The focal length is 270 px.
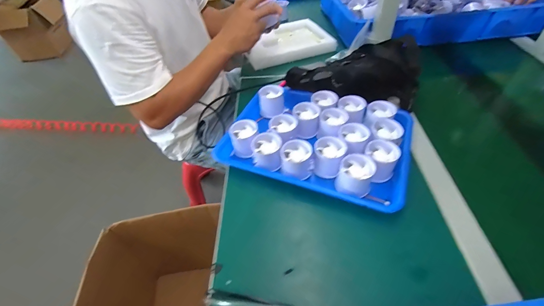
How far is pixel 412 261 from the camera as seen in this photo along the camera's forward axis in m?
0.361

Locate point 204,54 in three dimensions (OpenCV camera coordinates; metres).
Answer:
(-0.147, -0.216, 0.580)

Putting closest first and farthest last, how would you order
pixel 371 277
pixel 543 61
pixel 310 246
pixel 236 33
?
1. pixel 371 277
2. pixel 310 246
3. pixel 236 33
4. pixel 543 61

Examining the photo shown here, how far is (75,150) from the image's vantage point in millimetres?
1804

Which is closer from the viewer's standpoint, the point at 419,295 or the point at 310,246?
the point at 419,295

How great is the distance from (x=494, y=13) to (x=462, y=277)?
75.0 centimetres

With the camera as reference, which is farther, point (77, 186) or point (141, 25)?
point (77, 186)

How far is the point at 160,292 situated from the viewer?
101.1cm

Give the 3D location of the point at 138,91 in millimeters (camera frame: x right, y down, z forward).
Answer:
(-273, -127, 544)

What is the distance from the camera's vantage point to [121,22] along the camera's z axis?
0.499 meters

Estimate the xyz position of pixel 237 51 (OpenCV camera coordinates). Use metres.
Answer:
(-0.077, -0.225, 0.588)

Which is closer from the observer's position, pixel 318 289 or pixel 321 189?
pixel 318 289

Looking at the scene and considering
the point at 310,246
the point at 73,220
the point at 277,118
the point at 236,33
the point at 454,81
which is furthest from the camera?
the point at 73,220

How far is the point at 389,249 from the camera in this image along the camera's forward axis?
38.5 centimetres

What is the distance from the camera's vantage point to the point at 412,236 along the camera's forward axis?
37.7cm

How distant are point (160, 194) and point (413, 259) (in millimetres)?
1964

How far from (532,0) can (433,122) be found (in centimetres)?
59.6

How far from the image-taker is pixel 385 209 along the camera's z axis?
39.6cm

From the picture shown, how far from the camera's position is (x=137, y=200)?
193.4 centimetres

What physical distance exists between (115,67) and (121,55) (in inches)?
1.13

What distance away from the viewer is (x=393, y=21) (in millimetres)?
642

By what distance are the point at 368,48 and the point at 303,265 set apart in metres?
0.519

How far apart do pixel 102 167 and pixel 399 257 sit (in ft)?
6.550
